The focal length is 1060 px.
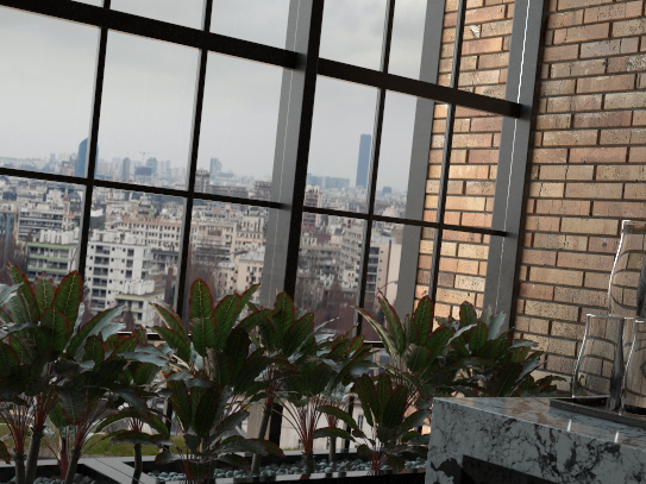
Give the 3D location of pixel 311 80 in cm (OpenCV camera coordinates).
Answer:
(-5, -59, 388)

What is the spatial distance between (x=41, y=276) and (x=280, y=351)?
831mm

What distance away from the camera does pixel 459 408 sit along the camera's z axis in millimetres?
2203

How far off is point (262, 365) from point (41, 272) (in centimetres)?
78

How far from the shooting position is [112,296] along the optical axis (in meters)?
3.51

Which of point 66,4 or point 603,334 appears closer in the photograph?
point 603,334

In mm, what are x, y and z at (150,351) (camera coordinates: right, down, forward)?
(-503, 319, 3044)

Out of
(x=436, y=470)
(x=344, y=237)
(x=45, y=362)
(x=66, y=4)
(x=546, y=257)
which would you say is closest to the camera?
(x=436, y=470)

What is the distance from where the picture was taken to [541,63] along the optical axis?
183 inches

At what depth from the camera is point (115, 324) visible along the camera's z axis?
3.12 m

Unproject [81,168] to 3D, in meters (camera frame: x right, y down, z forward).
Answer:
(-0.79, -0.24, 3.41)

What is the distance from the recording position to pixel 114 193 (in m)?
3.49

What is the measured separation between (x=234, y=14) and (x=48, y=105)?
80 cm

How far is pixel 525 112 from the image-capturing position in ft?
15.3

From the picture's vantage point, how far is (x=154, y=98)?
357 centimetres

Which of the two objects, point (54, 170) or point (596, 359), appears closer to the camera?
point (596, 359)

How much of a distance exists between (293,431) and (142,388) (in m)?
1.02

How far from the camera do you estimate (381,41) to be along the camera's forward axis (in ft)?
13.7

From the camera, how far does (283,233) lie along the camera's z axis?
12.7ft

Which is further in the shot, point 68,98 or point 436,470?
point 68,98

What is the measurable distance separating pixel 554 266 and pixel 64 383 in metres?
2.28

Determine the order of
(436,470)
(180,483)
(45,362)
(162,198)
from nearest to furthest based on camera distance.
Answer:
(436,470)
(45,362)
(180,483)
(162,198)

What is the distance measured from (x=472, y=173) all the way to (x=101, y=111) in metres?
1.75
